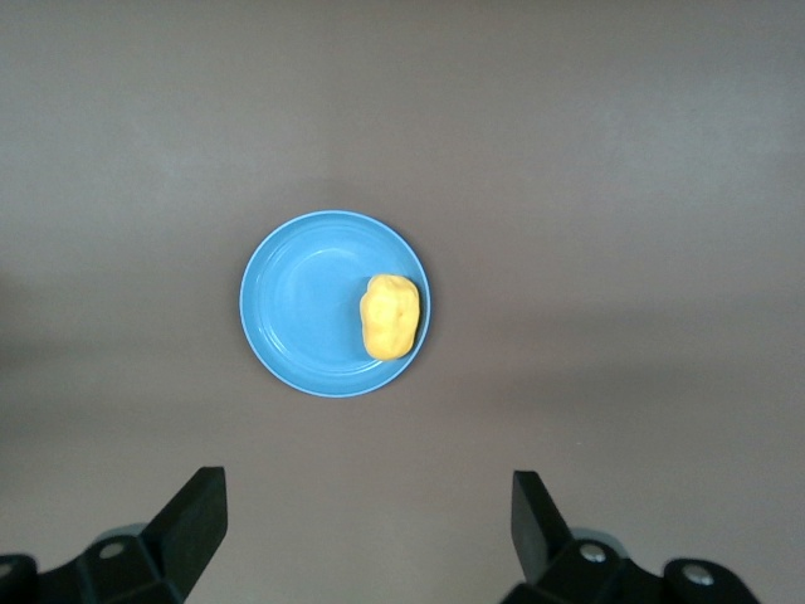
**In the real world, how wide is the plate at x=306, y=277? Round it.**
Approx. 20 cm

